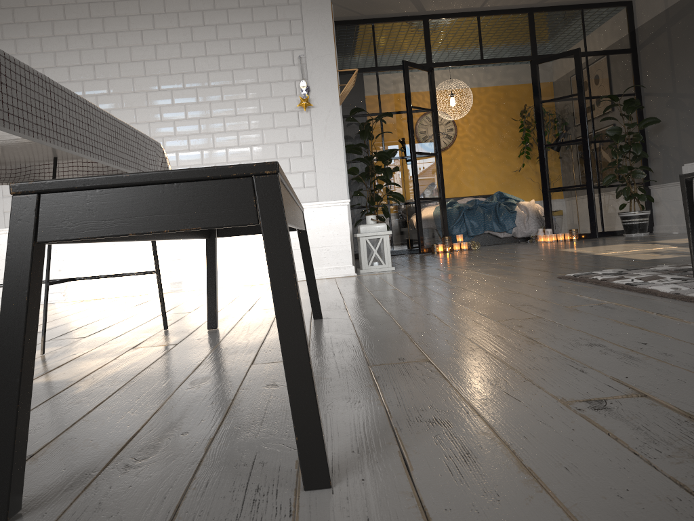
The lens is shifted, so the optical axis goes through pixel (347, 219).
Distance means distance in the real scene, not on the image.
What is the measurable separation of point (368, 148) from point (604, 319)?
5.24 metres

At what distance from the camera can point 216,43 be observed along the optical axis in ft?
15.3

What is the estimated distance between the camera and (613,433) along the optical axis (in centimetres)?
92

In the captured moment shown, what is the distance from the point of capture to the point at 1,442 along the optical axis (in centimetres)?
80

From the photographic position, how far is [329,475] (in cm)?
81

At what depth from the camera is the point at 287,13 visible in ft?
15.4

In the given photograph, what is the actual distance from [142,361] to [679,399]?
4.78 ft

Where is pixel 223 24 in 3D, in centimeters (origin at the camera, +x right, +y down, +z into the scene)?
(-96, -152, 467)

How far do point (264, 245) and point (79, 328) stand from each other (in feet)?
7.61

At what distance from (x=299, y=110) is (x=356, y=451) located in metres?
3.95

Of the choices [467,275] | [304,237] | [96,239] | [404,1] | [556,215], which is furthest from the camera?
[556,215]

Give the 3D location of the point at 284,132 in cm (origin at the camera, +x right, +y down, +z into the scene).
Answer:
(-48, -68, 466)

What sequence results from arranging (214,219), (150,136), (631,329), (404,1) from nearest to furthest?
(214,219) → (631,329) → (150,136) → (404,1)

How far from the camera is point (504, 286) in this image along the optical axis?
9.94 feet

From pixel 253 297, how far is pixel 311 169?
4.54 feet

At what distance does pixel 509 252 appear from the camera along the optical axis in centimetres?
594

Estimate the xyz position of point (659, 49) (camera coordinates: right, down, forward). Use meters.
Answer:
(3.77, -2.05, 7.24)

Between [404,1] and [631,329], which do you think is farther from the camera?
[404,1]

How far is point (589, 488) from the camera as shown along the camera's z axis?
747 millimetres

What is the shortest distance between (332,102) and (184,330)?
2668 mm

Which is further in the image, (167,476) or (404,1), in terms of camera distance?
(404,1)

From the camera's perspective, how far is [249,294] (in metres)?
3.87
